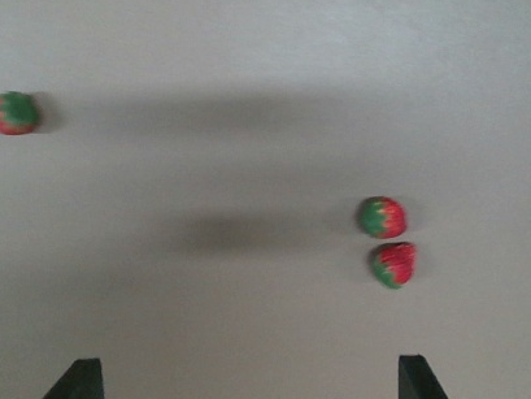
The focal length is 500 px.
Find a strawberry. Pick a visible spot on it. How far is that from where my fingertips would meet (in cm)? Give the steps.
Where the fingertips would meet: pixel (251, 365), depth ≈ 16.4 cm
Strawberry: pixel (392, 259), depth ≈ 38.5 cm
Forward = object depth - fingertip depth = 38.5 - 16.4 = 22.1 cm
Right of the fingertips ≈ 9.3 cm
Down from the fingertips ≈ -0.1 cm
Straight-line distance = sqrt(forward^2 + right^2 + down^2) = sqrt(22.1^2 + 9.3^2 + (-0.1)^2) = 24.0 cm
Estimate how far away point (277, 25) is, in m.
0.367
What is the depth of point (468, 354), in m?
0.416
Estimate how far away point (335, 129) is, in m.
0.381
